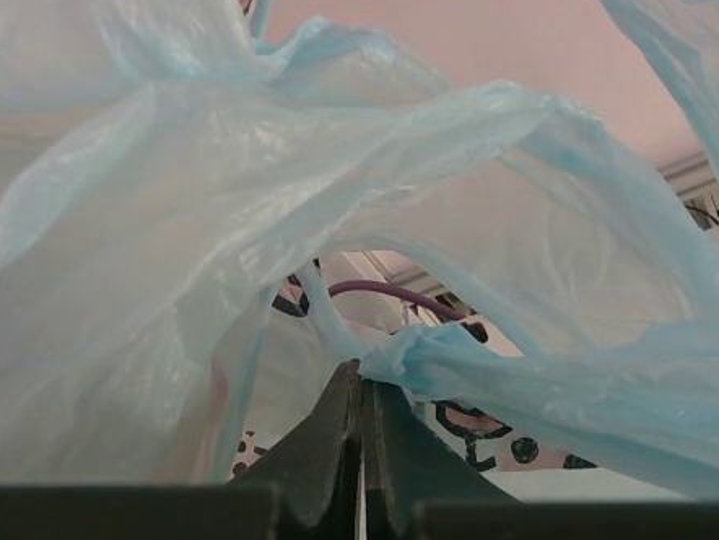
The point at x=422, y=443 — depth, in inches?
3.7 in

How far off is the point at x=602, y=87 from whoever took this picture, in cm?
56.5 cm

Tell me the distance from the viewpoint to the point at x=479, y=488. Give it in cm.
7.8 cm

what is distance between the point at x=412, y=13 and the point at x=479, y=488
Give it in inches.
19.9 in

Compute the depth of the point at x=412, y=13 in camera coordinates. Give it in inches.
20.7 in

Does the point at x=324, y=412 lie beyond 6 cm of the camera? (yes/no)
Yes

